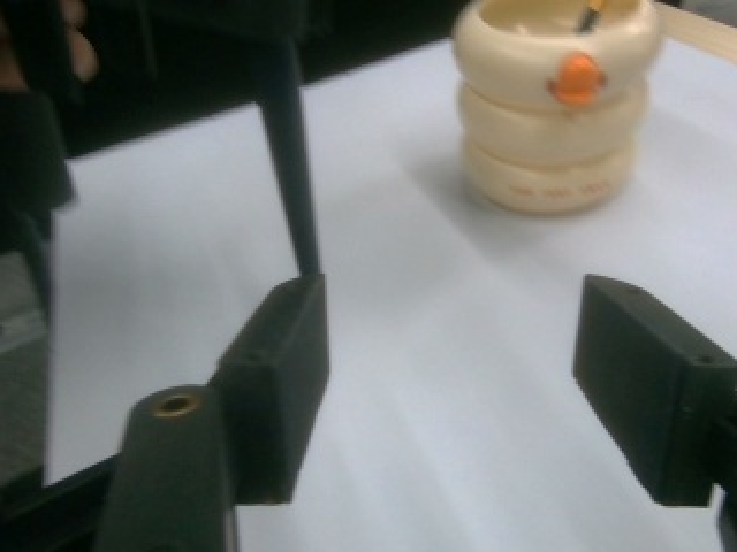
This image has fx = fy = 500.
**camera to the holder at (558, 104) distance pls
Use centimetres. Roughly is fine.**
The holder at (558, 104) sits 23 cm from the camera.

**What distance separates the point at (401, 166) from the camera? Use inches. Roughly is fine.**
The point at (401, 166) lies at roughly 13 in from the camera.

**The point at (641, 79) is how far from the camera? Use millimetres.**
The distance from the camera to the point at (641, 79) is 238 mm.

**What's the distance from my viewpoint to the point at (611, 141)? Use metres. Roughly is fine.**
The point at (611, 141) sits 0.25 m from the camera.

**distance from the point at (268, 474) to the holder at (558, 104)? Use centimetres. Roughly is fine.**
The estimated distance from the holder at (558, 104) to the point at (268, 474) is 22 cm.

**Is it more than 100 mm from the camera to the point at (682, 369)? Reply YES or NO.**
NO.

